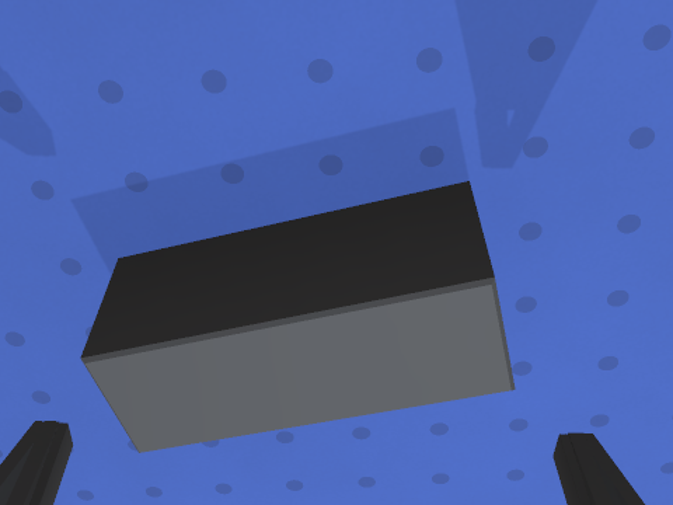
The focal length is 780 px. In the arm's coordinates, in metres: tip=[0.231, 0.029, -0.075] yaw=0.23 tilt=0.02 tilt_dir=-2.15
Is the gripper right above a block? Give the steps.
Block: pixel (302, 323)
Where the gripper would land: (314, 356)
Offset right in the picture: about -0.003 m
Offset up in the picture: about 0.007 m
Picture right, in the arm's axes = (cos(yaw), sin(yaw)) = (cos(0.23), sin(0.23)) = (0.974, 0.228)
Picture up, in the arm's axes = (-sin(yaw), cos(yaw)) = (-0.228, 0.974)
Move = offset right * picture right + offset up * picture up = -0.003 * (0.974, 0.228) + 0.007 * (-0.228, 0.974) = (-0.005, 0.006) m
Goal = tip + move = (0.231, 0.029) + (-0.005, 0.006) = (0.226, 0.035) m
Distance to move = sqrt((-0.005)^2 + 0.006^2) = 0.008 m
Lined up (within 0.02 m)? 0.008 < 0.02, so yes
